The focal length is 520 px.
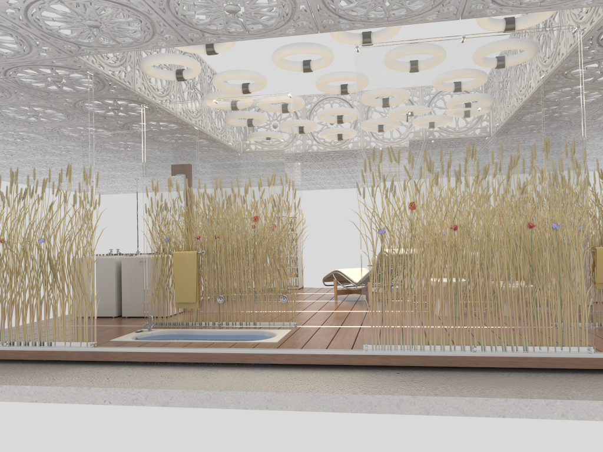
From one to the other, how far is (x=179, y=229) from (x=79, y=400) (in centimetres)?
237

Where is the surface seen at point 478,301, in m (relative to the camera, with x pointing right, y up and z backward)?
(1.43, -0.61, -4.23)

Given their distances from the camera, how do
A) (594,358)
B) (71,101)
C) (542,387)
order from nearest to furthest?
(542,387) → (594,358) → (71,101)

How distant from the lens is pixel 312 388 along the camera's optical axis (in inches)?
154

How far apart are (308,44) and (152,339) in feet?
11.7

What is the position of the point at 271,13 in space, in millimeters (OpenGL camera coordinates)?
(-243, 1740, -4269)

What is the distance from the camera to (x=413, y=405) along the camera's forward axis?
3646 millimetres

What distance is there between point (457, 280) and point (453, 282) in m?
0.04

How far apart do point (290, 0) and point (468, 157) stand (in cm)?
189

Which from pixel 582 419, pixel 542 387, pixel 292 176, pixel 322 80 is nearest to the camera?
pixel 582 419

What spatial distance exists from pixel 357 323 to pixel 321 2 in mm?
3394

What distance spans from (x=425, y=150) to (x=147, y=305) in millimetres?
3655

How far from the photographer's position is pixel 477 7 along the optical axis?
167 inches

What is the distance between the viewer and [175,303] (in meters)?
5.96

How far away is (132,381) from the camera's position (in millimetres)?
4248

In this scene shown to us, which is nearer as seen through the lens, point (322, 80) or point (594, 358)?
point (594, 358)

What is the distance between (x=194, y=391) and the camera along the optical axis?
155 inches

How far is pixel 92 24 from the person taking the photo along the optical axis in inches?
172

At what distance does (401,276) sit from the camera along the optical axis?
4.35 metres

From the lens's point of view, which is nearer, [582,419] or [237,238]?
[582,419]

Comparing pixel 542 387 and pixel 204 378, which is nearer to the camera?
pixel 542 387

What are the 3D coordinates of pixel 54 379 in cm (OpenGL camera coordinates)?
(-207, -128, -437)

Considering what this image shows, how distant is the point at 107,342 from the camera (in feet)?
16.8
